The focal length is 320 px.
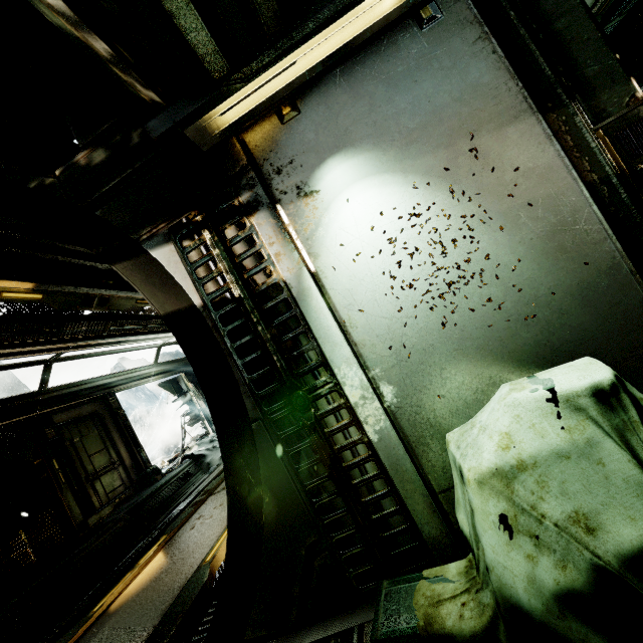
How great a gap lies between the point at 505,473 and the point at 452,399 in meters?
0.68

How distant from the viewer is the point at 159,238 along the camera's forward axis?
7.37 ft

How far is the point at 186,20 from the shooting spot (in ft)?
4.69

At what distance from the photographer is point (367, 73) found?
201 cm

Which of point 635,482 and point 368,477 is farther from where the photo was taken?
point 368,477

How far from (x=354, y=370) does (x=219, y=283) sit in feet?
3.56

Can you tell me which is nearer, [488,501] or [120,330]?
[488,501]

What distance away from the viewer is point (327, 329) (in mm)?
2062

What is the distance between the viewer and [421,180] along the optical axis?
77.6 inches

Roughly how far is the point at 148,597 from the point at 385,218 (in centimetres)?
477

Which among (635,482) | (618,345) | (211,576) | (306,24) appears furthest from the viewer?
(211,576)

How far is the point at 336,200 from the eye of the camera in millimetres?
2061

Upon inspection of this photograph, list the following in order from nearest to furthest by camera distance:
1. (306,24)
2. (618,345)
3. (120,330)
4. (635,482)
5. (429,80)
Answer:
(635,482) < (306,24) < (618,345) < (429,80) < (120,330)

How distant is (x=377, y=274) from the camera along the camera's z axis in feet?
6.66

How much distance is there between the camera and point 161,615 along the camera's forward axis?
125 inches

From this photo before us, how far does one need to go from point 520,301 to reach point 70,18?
8.82 feet

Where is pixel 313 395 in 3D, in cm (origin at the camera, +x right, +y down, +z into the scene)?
(-5, 49, 212)

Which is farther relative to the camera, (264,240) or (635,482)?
(264,240)

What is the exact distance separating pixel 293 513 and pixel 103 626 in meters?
3.37

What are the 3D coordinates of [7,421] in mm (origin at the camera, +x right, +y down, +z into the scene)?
(-6283, 2000, 6434)

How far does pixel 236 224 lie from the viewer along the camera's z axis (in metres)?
2.18

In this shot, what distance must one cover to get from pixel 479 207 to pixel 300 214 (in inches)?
42.1

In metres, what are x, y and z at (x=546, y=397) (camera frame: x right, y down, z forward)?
(0.92, 0.31, 1.32)
